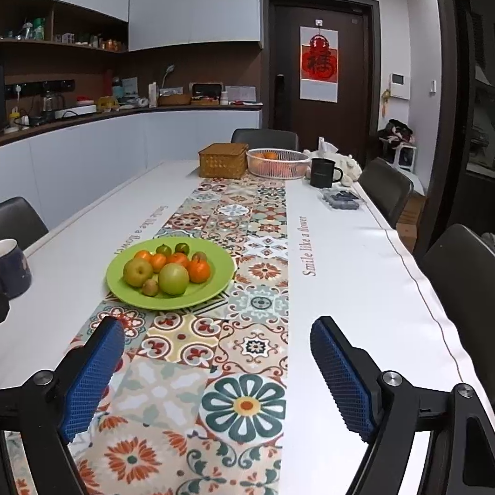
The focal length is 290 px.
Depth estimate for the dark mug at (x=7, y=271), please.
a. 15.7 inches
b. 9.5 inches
a.
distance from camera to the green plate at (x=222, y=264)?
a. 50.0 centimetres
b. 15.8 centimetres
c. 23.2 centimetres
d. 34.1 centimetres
a.
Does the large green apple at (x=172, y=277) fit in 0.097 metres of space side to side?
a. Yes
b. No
a.
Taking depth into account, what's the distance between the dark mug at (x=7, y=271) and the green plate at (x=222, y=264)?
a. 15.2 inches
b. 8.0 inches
a.
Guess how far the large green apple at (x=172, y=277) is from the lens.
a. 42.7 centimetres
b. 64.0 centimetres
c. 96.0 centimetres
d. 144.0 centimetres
a.
